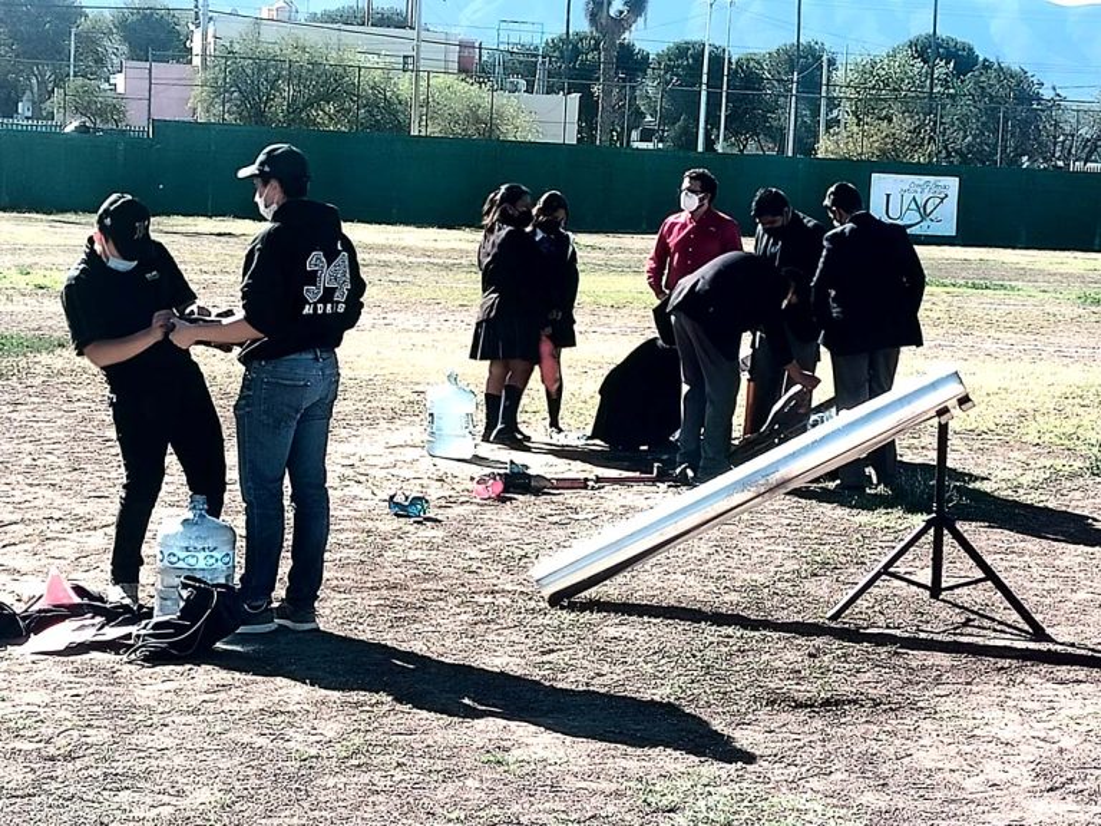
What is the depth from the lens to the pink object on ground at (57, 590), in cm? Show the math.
Opposite edges: (38, 601), (81, 601)
Actual span parallel to the image plane: about 18.4 cm
Apparent span = 81 - 38 = 43 px
Focal length: about 1650 px
Depth = focal length * actual span / apparent span = 1650 * 18.4 / 43 = 706.0 cm
